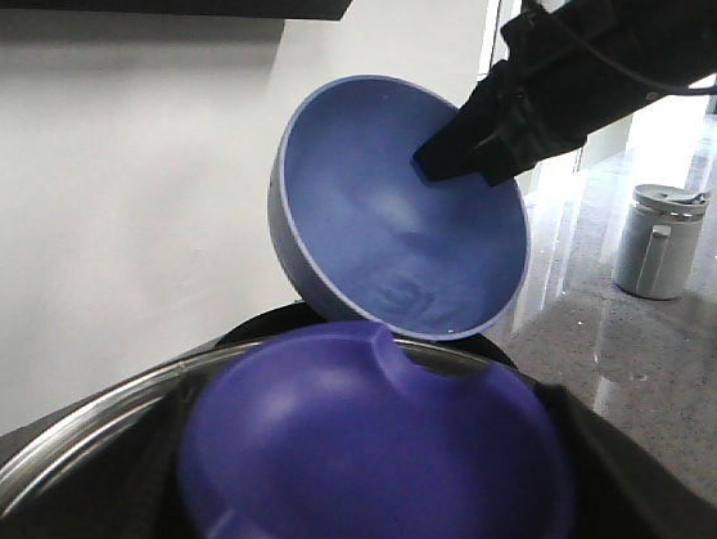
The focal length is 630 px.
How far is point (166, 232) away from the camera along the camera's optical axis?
1.720 feet

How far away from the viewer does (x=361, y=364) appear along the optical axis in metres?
0.102

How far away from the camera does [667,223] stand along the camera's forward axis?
0.732 metres

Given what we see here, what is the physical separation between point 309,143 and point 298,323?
0.354 feet

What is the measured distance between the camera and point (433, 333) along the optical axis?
314mm

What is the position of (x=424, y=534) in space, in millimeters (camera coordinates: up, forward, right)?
(-34, 84, 9)

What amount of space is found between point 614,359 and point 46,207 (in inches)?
20.82

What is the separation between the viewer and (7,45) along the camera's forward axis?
384mm

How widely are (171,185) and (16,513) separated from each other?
0.466m

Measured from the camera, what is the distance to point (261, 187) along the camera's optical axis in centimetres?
59.4

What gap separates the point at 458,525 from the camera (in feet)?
0.278

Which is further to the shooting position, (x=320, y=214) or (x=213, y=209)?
(x=213, y=209)

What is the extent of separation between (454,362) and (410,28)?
49.8cm

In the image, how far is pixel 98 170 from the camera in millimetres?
458

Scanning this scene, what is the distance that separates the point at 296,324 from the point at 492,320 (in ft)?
0.406

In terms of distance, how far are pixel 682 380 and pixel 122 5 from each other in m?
0.576

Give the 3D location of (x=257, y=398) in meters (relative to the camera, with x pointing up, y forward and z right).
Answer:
(-0.019, 0.097, -0.015)

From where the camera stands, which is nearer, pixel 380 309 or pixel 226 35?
pixel 380 309

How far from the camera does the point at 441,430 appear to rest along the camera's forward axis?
9.5 cm

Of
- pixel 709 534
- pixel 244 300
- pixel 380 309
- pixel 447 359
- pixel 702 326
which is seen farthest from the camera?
pixel 702 326

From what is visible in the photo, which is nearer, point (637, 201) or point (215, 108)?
point (215, 108)

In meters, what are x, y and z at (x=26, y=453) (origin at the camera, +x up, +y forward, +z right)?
(-0.056, 0.202, -0.102)

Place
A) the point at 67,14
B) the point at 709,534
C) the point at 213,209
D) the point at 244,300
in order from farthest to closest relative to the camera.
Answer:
the point at 244,300 > the point at 213,209 > the point at 67,14 > the point at 709,534
